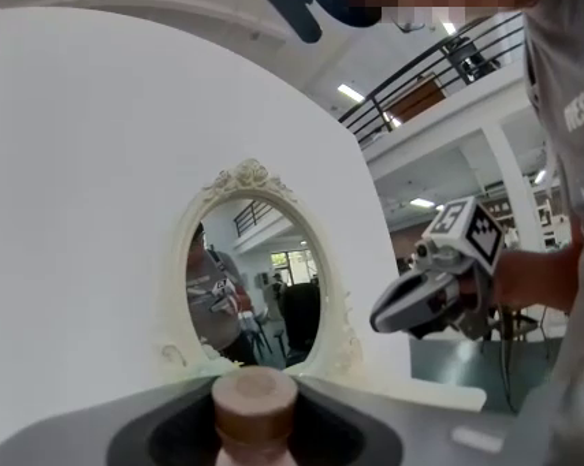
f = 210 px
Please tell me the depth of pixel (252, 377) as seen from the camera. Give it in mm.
About 85 millimeters.

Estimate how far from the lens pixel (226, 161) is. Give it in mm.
About 604 millimeters.

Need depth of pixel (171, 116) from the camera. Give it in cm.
About 53.9 centimeters.

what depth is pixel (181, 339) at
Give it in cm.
About 36.8 centimeters.

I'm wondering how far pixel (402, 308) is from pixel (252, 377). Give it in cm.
About 19.9 centimeters.

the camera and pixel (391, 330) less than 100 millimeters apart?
Nope.

